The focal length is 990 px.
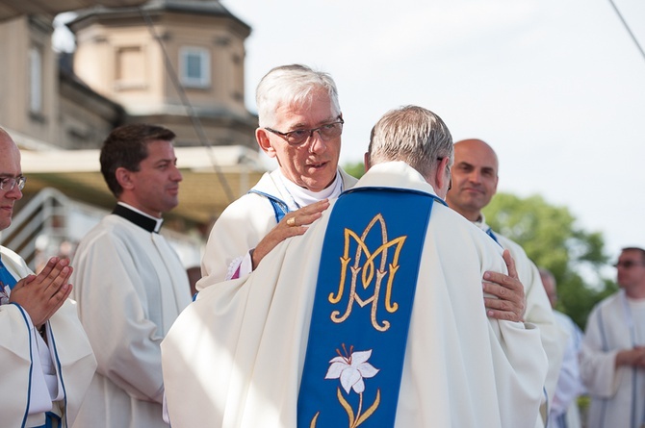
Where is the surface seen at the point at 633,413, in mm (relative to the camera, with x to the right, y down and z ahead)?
(2376, 1520, 7523)

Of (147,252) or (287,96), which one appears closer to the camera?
(287,96)

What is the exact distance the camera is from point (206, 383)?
317cm

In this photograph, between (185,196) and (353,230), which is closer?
(353,230)

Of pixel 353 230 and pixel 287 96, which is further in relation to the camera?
pixel 287 96

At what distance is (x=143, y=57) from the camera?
38312 mm

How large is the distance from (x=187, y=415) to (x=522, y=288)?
1158 millimetres

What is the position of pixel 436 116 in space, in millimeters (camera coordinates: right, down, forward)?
(363, -310, 3141)

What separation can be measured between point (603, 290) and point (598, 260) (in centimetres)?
555

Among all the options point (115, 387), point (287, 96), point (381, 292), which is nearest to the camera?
point (381, 292)

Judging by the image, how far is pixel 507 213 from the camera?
6656 centimetres

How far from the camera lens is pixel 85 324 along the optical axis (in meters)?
4.76

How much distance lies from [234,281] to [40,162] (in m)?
12.1

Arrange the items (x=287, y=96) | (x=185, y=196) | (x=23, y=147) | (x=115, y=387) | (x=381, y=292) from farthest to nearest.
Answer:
(x=185, y=196)
(x=23, y=147)
(x=115, y=387)
(x=287, y=96)
(x=381, y=292)

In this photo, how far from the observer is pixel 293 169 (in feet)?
12.5

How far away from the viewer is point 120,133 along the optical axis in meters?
5.27

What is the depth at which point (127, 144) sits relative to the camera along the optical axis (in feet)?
17.1

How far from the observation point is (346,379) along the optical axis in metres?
3.03

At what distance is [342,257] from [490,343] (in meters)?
0.53

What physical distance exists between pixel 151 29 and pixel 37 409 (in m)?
5.37

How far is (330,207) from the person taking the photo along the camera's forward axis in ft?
10.5

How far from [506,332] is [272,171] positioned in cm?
130

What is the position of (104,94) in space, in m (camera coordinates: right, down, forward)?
(-8.25, -4.52, 37.31)
